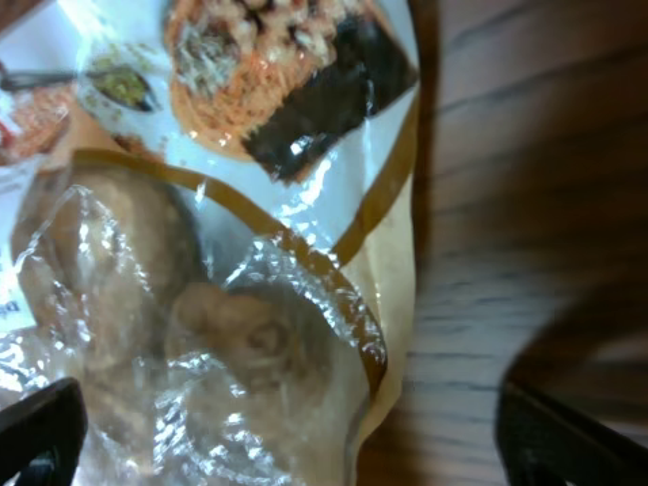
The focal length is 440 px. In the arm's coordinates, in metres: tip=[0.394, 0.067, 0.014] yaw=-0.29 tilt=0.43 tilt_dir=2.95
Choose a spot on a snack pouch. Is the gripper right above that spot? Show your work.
Snack pouch: pixel (183, 273)
Going straight down, the gripper lands at: (289, 403)
Offset right in the picture ≈ -0.026 m
Offset up in the picture ≈ 0.026 m
Picture right, in the arm's axes = (cos(yaw), sin(yaw)) = (cos(-0.29), sin(-0.29)) = (0.958, -0.286)
Picture up, in the arm's axes = (-sin(yaw), cos(yaw)) = (0.286, 0.958)
Move = offset right × picture right + offset up × picture up = -0.026 × (0.958, -0.286) + 0.026 × (0.286, 0.958) = (-0.017, 0.032) m
Goal = tip + move = (0.394, 0.067) + (-0.017, 0.032) = (0.377, 0.099) m
Length of the move = √((-0.017)² + 0.032²) = 0.036 m
Lined up (within 0.02 m)? 0.036 ≥ 0.02, so no
